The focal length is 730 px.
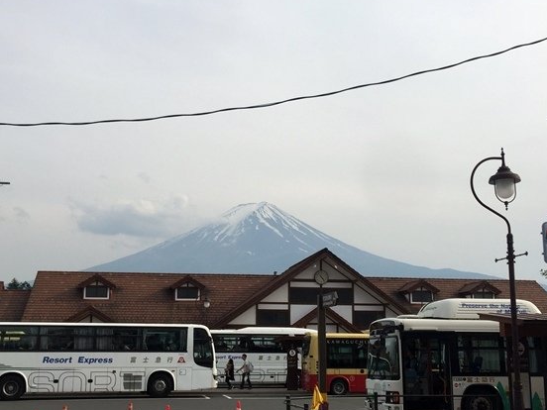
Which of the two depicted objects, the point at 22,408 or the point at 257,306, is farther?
the point at 257,306

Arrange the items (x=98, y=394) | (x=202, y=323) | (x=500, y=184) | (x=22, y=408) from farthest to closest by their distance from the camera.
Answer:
(x=202, y=323) → (x=98, y=394) → (x=22, y=408) → (x=500, y=184)

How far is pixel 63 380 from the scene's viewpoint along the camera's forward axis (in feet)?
94.9

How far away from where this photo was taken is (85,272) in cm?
4873

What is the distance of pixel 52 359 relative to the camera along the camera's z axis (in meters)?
29.0

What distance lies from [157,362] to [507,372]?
14861 mm

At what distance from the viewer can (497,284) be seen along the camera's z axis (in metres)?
53.5

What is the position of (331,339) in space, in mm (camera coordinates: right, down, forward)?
(2663, 6179, 33477)

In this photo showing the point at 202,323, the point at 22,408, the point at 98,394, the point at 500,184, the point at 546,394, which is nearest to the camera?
the point at 500,184

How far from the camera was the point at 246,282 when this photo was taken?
166ft

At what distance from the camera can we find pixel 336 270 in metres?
48.1

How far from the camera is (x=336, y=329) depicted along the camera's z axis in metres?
45.4

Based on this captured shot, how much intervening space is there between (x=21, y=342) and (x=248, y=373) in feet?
38.7

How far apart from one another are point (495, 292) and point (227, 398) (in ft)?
86.3

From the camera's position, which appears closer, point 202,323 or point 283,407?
point 283,407

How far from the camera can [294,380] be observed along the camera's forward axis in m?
35.8

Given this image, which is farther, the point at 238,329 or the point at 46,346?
the point at 238,329

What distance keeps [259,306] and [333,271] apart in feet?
18.6

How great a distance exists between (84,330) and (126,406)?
4.87m

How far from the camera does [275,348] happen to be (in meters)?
38.1

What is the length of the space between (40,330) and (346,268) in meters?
23.7

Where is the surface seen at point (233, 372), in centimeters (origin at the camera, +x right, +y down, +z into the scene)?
(-201, 844, 3637)

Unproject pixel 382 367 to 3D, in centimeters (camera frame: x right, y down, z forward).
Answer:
(323, 485, 2168)
